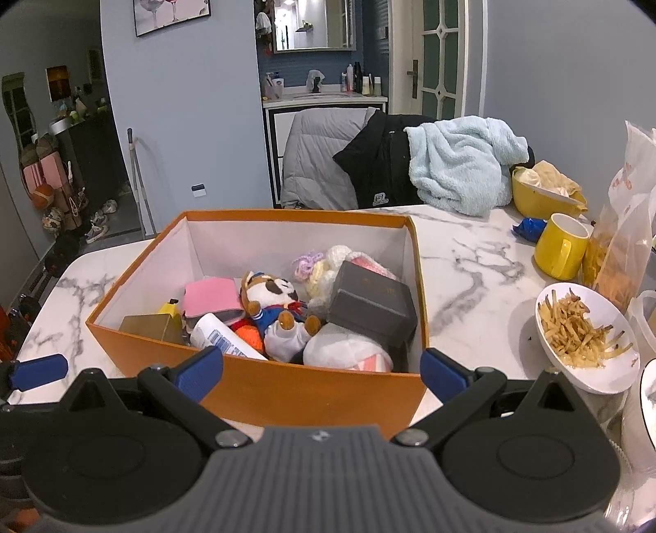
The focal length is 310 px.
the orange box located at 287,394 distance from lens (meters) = 0.218
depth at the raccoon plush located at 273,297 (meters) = 0.324
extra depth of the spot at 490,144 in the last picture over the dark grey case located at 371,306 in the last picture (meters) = 0.323
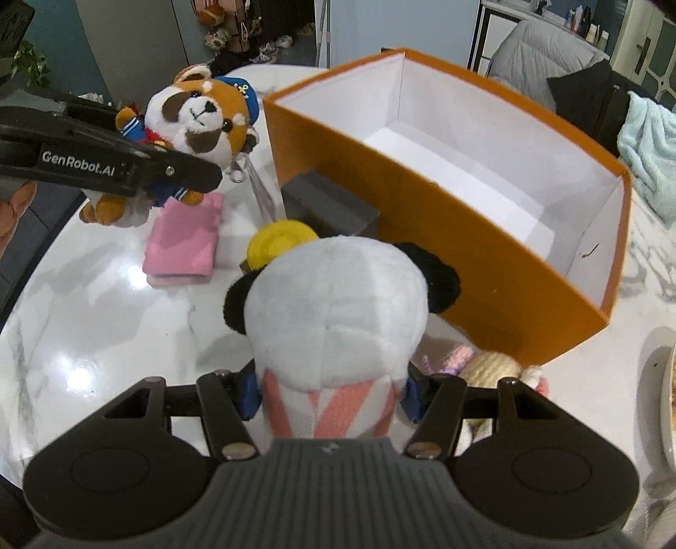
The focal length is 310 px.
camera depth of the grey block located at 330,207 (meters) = 0.220
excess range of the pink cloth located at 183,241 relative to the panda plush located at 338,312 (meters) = 0.176
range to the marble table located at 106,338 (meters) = 0.248
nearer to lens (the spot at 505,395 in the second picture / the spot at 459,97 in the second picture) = spot at 505,395 in the second picture
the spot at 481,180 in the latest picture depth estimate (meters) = 0.334
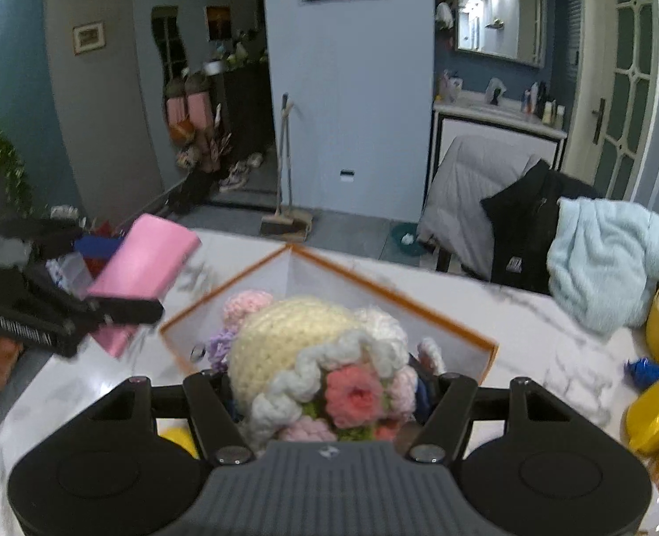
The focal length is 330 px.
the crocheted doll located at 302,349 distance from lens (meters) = 0.090
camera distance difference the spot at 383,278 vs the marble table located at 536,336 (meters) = 0.119
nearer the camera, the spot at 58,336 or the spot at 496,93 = spot at 58,336
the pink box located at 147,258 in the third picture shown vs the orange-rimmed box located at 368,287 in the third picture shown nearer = pink box
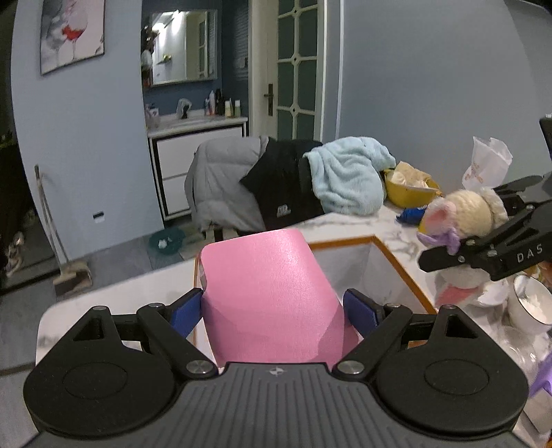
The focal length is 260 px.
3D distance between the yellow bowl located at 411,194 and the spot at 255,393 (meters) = 0.784
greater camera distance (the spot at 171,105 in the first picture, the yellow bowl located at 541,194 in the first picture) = spot at 171,105 in the first picture
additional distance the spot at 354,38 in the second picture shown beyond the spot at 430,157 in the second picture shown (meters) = 1.077
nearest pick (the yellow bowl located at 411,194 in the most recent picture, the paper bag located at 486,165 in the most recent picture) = paper bag
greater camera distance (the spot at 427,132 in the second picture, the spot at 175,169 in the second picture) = spot at 427,132 in the second picture
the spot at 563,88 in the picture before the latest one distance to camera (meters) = 1.352
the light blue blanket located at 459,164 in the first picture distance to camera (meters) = 0.577
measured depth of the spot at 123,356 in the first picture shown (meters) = 0.237
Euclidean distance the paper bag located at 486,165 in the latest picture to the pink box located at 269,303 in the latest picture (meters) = 0.615
